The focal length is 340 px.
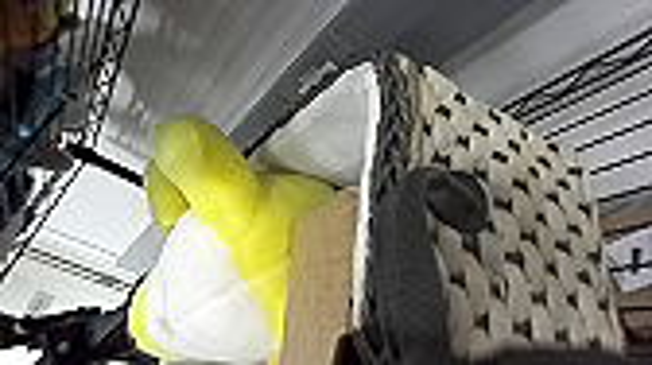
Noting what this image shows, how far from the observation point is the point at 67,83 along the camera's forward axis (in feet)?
1.328

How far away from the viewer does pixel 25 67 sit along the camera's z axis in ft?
1.215

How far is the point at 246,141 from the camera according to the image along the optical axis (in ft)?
2.099

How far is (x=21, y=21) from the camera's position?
26.7 cm

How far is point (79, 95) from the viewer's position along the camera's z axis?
45.1cm

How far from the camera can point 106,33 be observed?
45.6 cm

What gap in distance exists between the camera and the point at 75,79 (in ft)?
1.370
